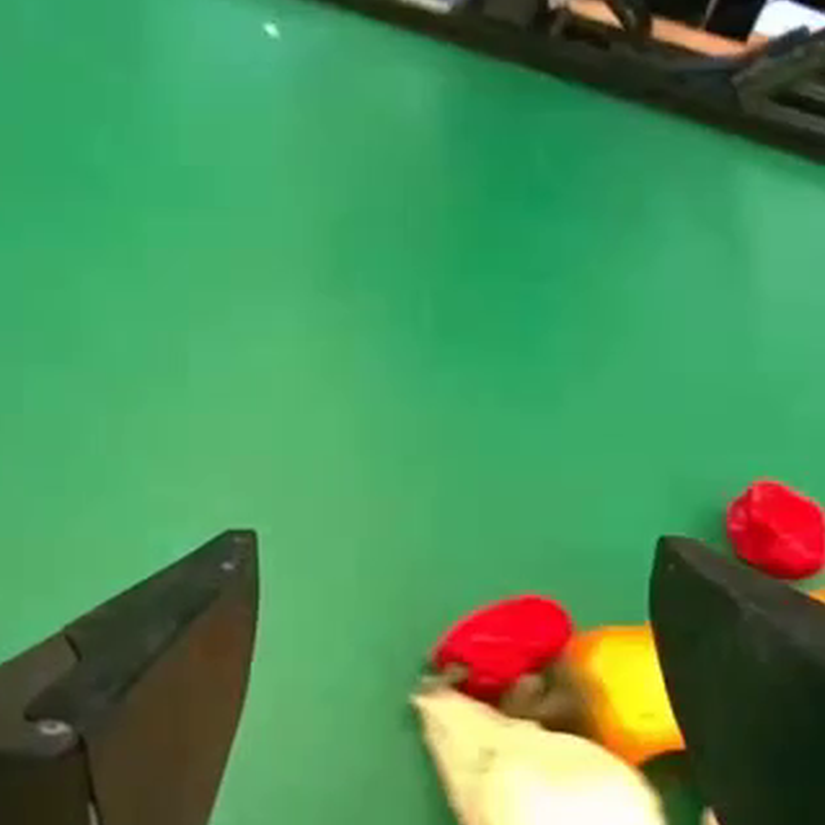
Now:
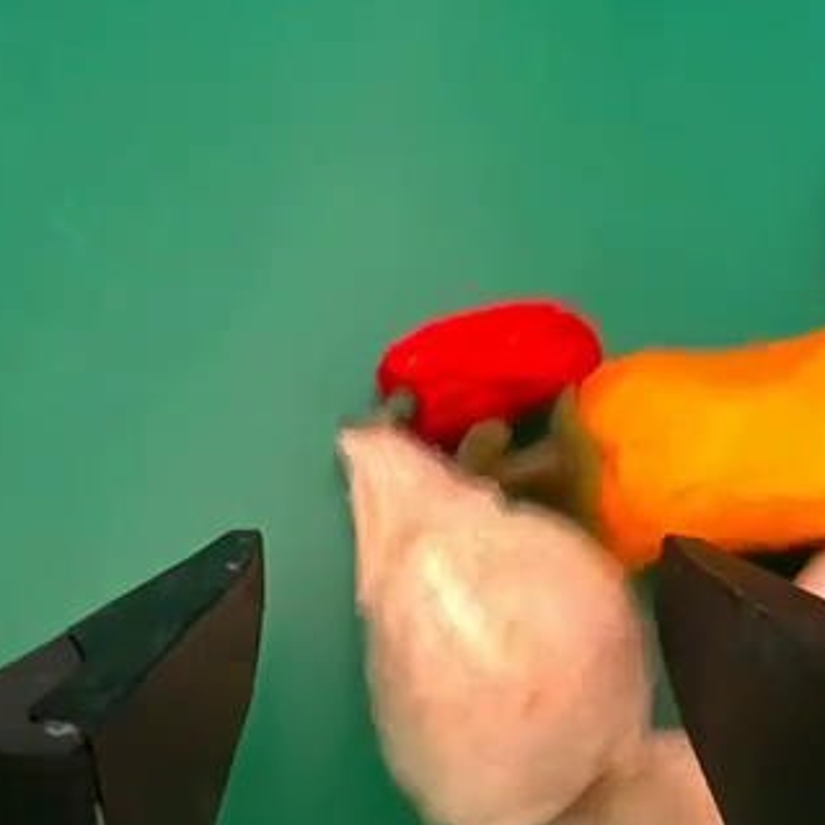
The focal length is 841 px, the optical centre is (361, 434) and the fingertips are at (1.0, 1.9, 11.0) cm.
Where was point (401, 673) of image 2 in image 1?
out of view
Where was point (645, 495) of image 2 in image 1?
[628, 718]
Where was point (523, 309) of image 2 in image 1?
[521, 600]
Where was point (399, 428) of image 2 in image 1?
[453, 690]
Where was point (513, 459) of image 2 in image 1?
[543, 700]
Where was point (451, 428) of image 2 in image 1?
[493, 685]
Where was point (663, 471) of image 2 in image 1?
[638, 701]
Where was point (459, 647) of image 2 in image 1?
out of view
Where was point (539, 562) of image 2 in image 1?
[580, 764]
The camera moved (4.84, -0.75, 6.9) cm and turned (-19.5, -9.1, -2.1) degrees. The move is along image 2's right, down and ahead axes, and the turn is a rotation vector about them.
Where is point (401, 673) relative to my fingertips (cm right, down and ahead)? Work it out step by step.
In image 1: out of view, so can't triangulate
Depth ≈ 11.1 cm
Right of the camera = (x - centre x) × depth / focal length = (401 - 361) × 11.1 / 841 = 0.5 cm
Down from the camera = (y - centre y) × depth / focal length = (673 - 434) × 11.1 / 841 = 3.2 cm
From the fingertips = (right, down, depth) - fingertips = (0.5, 3.2, 11.1) - (1.0, 1.9, 11.0) = (-0.5, 1.3, 0.1) cm
Between the fingers? maybe
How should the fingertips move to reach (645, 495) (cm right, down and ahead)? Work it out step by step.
In image 1: (628, 718)
Lens distortion: small
With the camera's turn undone = (628, 718) rotated by (19.5, 9.1, 2.1) degrees = (759, 441)
Parallax in x = 759 - 645 = 114 px
Pixels from centre = 759 - 361 = 398 px
Depth = (focal length × move right - pixels from centre × move ahead) / parallax = (841 × 4.84 - 398 × 6.9) / 114 = (4070.44 - 2746.2) / 114 = 1324.24 / 114 = 11.6 cm
Right of the camera = (x - centre x) × depth / focal length = (645 - 361) × 11.6 / 841 = 3.9 cm
Down from the camera = (y - centre y) × depth / focal length = (495 - 434) × 11.6 / 841 = 0.8 cm
From the fingertips = (right, down, depth) - fingertips = (3.9, 0.8, 11.6) - (1.0, 1.9, 11.0) = (2.9, -1.1, 0.6) cm
Between the fingers? maybe
